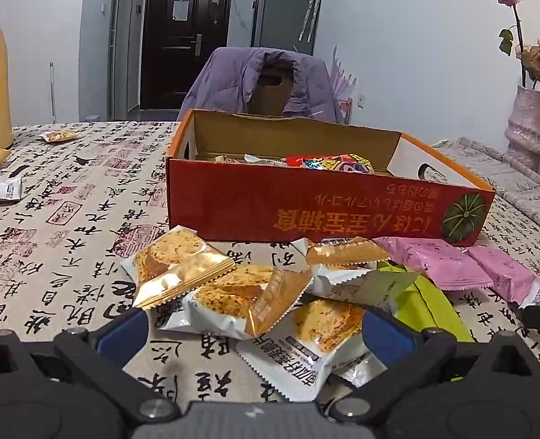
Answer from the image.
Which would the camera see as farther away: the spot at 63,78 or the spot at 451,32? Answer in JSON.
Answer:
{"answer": "spot at 63,78"}
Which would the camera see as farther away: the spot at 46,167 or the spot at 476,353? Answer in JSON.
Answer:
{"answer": "spot at 46,167"}
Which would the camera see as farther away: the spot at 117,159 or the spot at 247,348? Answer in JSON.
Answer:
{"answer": "spot at 117,159"}
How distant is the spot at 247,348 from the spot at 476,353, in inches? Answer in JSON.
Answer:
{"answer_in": 5}
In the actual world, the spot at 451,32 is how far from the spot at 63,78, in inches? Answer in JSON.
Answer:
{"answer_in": 106}
